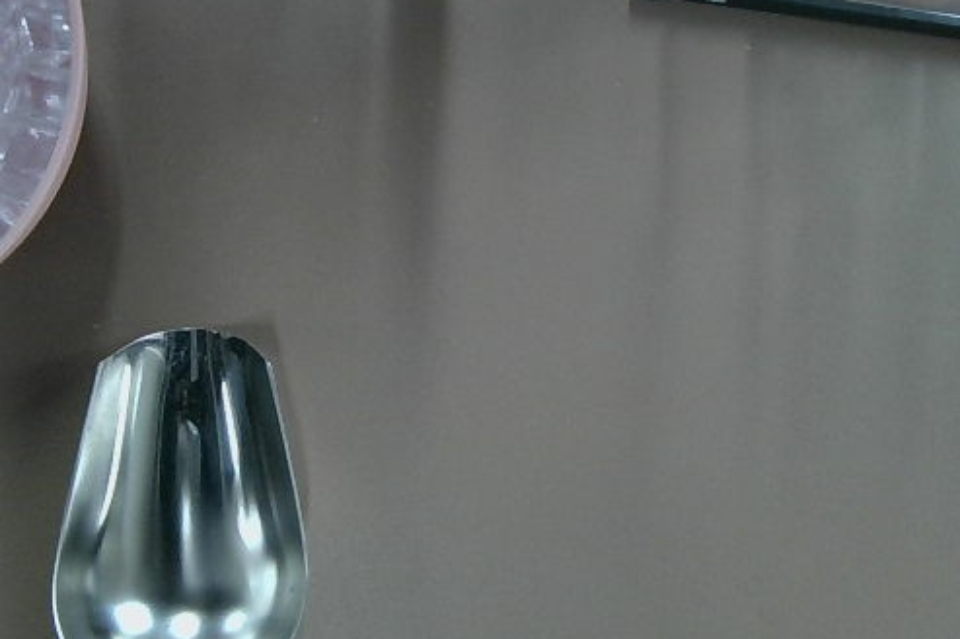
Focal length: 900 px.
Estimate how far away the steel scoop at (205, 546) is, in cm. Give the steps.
Actual span ~ 9.6 cm
Endpoints: (65, 518), (305, 566)
Span in the image = sqrt((305 - 65)**2 + (566 - 518)**2) = 245 px
Depth = focal length * actual span / span in the image = 900 * 9.6 / 245 = 35.3 cm
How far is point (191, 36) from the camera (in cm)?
38.3
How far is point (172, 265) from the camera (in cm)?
38.4
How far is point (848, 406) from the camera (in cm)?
41.5
